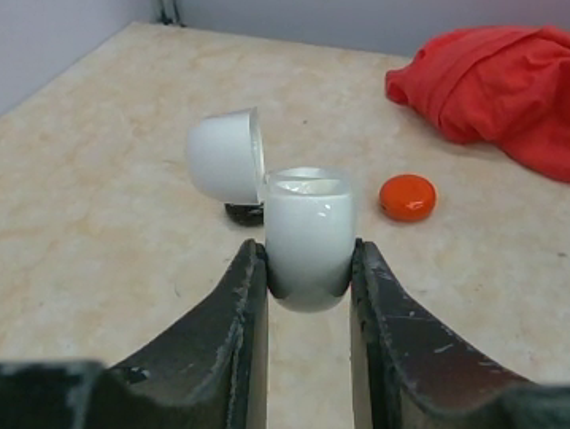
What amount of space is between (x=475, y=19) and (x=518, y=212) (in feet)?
1.077

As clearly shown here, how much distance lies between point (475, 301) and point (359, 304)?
35.3 centimetres

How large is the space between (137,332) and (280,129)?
0.902 ft

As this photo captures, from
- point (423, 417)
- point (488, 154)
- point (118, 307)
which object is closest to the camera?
point (423, 417)

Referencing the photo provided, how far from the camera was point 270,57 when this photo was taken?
77.3cm

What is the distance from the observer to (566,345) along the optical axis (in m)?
0.425

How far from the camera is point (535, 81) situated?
543 mm

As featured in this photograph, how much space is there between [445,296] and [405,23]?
45.1 cm

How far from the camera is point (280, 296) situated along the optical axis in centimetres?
13.7

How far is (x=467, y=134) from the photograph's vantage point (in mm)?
590

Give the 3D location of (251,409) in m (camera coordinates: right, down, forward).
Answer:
(-0.006, 0.033, 0.107)

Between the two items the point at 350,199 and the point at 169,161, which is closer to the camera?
the point at 350,199

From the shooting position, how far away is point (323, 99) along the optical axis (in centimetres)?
68.9

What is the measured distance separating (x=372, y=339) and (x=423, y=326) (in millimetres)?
14

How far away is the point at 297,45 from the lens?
79.3cm

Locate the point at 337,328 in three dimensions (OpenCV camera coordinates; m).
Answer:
(0.039, 0.082, 0.456)

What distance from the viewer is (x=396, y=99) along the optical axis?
66.8cm

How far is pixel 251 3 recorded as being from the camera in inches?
34.56

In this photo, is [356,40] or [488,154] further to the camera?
[356,40]

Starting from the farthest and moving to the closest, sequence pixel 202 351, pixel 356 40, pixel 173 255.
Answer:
1. pixel 356 40
2. pixel 173 255
3. pixel 202 351

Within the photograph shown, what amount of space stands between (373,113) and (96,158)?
0.294 metres

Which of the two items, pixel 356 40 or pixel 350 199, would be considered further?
pixel 356 40

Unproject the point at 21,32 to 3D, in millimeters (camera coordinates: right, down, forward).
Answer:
(-309, -214, 727)
